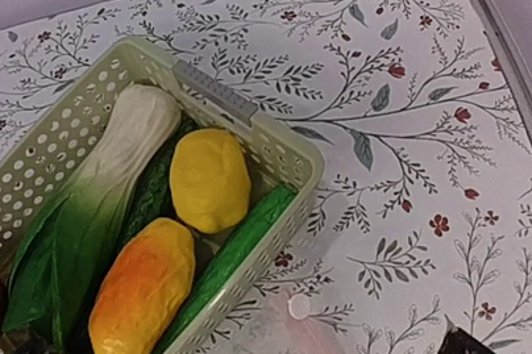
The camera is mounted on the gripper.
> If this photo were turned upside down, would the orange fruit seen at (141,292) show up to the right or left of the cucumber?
right
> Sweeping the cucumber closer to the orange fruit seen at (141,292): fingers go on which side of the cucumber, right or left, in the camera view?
right
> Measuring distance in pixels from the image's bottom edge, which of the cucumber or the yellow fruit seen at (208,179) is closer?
the cucumber
